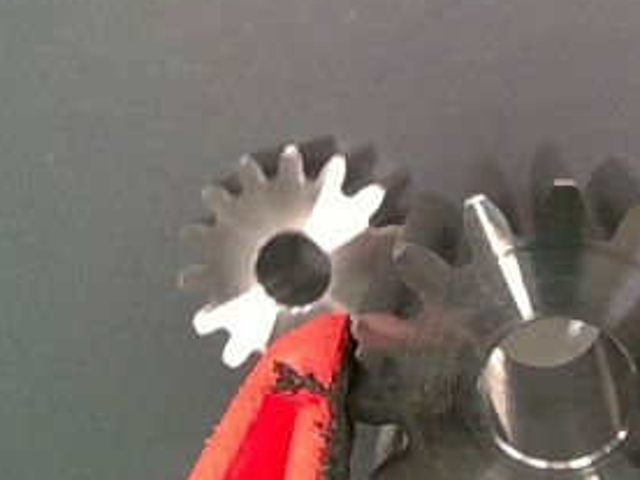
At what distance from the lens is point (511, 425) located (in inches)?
3.47

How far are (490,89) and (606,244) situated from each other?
122 mm

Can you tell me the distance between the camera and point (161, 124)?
222 millimetres

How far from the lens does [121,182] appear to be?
0.229 m

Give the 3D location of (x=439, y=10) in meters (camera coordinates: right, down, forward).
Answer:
(0.027, -0.052, 0.198)

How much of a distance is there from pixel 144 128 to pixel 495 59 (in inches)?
3.41

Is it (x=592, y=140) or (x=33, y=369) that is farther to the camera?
(x=33, y=369)

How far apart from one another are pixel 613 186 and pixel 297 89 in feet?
0.432

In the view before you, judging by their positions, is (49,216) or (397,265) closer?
(397,265)

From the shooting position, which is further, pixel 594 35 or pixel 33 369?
pixel 33 369

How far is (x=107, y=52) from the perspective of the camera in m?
0.222

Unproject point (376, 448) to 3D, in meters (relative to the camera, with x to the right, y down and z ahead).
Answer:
(0.007, 0.022, 0.101)

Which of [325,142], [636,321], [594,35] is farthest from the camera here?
[325,142]

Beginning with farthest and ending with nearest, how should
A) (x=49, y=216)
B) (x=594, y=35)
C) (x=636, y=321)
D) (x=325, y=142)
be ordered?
(x=49, y=216)
(x=325, y=142)
(x=594, y=35)
(x=636, y=321)

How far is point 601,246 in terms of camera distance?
8.2cm

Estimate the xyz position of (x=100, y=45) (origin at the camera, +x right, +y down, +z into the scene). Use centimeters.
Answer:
(-5.3, -4.8, 22.3)

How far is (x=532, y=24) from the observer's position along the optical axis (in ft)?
0.631

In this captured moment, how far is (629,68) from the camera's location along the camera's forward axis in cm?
18.8

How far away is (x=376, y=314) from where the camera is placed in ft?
0.300

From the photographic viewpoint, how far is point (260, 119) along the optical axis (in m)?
0.215

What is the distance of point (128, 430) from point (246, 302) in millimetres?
68

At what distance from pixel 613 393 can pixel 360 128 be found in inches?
5.15
